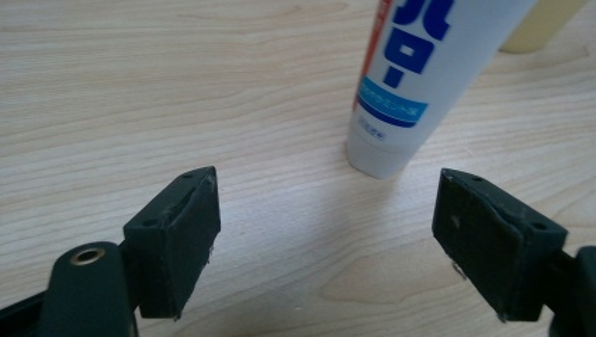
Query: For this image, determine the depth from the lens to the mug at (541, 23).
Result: 0.218 m
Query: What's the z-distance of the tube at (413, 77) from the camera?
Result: 0.110 m
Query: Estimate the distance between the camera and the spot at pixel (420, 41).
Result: 0.101 m
